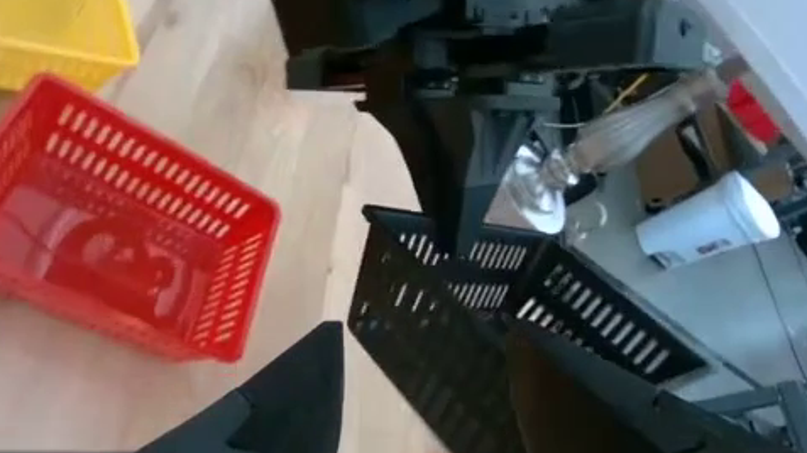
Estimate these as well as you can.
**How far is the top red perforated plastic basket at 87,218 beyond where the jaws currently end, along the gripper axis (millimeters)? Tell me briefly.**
216 mm along the approach axis.

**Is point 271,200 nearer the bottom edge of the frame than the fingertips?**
No.

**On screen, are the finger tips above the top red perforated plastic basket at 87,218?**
No.

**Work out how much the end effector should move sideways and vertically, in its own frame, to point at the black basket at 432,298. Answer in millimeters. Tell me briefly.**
You'd move 9 mm to the right and 22 mm down.

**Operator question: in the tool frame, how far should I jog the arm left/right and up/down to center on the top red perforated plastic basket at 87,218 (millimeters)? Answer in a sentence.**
The gripper should go 180 mm to the left and 41 mm down.

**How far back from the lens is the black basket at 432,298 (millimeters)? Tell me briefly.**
I'd say 181 mm.

